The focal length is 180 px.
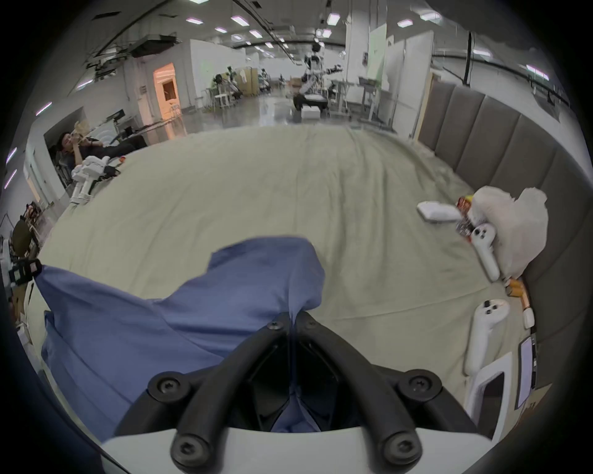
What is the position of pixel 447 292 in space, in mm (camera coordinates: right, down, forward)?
(232, 84, 197)

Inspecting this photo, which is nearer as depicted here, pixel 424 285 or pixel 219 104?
pixel 424 285

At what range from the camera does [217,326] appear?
0.15 metres

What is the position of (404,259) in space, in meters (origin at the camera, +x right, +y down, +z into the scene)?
(0.165, 0.033, 0.236)

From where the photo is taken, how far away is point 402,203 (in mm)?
317

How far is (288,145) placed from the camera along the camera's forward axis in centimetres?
49.2

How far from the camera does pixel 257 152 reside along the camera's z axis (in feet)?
1.51

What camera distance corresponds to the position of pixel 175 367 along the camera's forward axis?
0.13 meters

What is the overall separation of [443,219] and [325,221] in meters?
0.26

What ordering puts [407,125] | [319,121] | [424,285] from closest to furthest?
[424,285] < [407,125] < [319,121]

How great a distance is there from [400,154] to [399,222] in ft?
1.16

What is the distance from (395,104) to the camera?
208.9 centimetres

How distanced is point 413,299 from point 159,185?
0.61 metres

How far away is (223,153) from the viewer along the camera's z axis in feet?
1.55

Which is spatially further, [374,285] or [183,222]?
[183,222]

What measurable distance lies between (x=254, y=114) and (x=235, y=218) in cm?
387.8

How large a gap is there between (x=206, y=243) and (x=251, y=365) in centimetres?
23.5

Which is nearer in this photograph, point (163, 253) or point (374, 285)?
point (374, 285)

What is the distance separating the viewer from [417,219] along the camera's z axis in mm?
289

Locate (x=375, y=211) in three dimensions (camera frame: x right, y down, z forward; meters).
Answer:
(0.144, -0.048, 0.298)

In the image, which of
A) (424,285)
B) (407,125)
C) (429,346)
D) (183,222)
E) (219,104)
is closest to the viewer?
(429,346)

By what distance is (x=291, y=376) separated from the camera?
0.08m

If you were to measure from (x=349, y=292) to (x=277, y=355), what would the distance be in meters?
0.15
